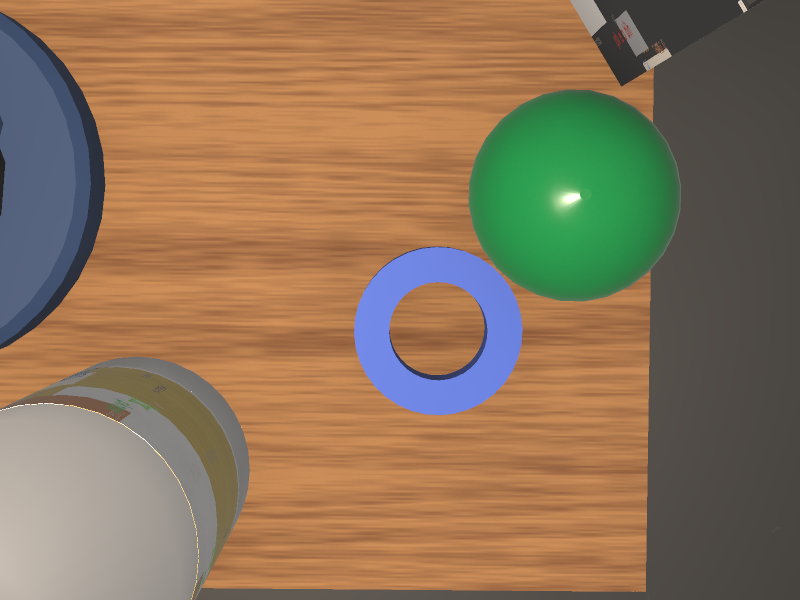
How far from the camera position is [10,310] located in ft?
1.778

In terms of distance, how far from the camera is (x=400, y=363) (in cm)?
55.9

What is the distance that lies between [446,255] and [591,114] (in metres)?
0.071

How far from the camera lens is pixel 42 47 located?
0.550 m

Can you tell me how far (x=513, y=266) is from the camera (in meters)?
0.528

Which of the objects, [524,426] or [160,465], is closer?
[160,465]

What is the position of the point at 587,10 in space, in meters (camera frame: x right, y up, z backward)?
(0.060, 0.093, -0.551)

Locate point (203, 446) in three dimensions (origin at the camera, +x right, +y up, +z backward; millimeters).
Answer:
(-56, -42, -488)

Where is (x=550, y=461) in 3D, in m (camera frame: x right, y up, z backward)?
(0.051, -0.054, -0.580)

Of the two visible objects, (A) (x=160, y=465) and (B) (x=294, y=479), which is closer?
(A) (x=160, y=465)

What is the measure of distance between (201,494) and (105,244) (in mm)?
150

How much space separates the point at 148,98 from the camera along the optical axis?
57.4cm

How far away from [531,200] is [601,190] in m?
0.021

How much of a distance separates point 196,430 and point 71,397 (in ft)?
0.188

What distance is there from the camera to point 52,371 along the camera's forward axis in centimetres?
57.8

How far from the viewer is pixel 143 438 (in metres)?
0.429

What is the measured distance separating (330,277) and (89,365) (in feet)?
0.283

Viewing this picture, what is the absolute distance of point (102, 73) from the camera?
574mm

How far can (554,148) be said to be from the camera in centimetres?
51.2
